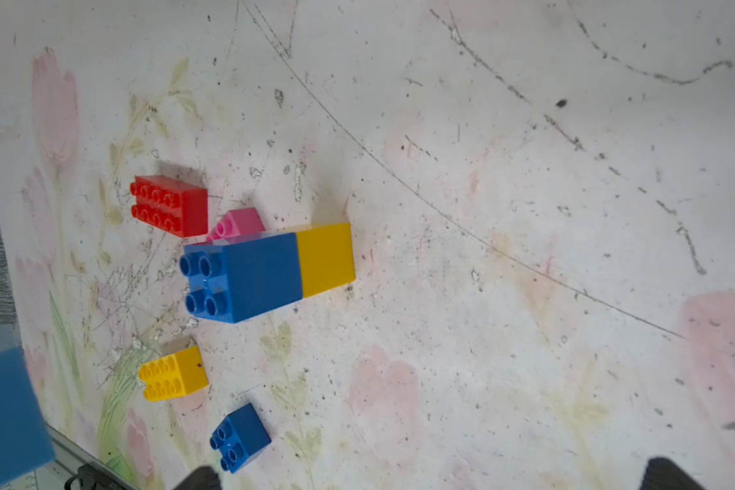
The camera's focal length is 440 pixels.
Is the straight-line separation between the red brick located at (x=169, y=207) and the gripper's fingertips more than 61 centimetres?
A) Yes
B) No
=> B) No
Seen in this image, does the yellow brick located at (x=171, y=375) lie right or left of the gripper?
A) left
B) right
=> A) left
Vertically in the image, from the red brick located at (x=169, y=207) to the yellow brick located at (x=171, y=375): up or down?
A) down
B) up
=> A) down
